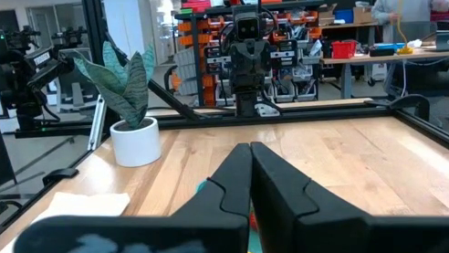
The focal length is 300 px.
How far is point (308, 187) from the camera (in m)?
0.070
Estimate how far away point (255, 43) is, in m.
0.565
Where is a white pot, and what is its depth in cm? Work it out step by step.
Position in the image: (136, 143)
Edges: (113, 146), (159, 139)
Apparent size = √((159 - 113)² + (146 - 139)²) = 47 px
True size ≈ 8.9 cm
Distance = focal length × true size / apparent size = 300 × 8.9 / 47 = 56.8 cm
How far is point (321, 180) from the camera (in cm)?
47.3
